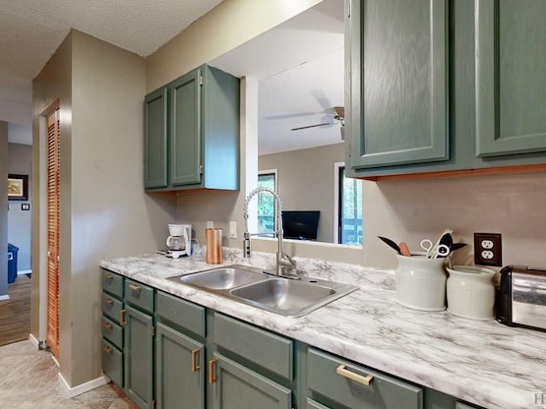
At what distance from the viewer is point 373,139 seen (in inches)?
43.2

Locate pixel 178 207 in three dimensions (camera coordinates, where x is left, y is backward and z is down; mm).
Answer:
(802, -2567, 30)

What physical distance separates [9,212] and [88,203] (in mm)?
4919

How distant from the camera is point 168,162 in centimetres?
213

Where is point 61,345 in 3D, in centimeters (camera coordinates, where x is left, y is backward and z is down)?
(149, -215, 100)

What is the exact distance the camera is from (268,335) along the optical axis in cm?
102

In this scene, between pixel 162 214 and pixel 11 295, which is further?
pixel 11 295

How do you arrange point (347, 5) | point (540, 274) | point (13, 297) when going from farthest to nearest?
1. point (13, 297)
2. point (347, 5)
3. point (540, 274)

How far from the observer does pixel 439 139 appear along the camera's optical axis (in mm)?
942

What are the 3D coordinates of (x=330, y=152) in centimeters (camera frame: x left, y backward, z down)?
(-106, -550, -95)

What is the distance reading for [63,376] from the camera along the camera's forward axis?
212 centimetres

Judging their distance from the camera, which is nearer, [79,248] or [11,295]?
[79,248]

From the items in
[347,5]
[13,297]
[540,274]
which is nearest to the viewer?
[540,274]

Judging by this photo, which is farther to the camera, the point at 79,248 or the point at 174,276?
the point at 79,248

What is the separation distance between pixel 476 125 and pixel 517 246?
0.47 m

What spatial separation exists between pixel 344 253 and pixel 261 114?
278 centimetres

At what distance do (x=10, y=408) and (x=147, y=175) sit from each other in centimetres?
168

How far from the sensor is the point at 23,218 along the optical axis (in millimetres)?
5650

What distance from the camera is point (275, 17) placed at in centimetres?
148

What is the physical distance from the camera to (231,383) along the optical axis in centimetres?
117

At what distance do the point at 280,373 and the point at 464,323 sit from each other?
0.61 metres

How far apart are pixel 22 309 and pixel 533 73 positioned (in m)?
5.09

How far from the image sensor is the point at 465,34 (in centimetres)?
90
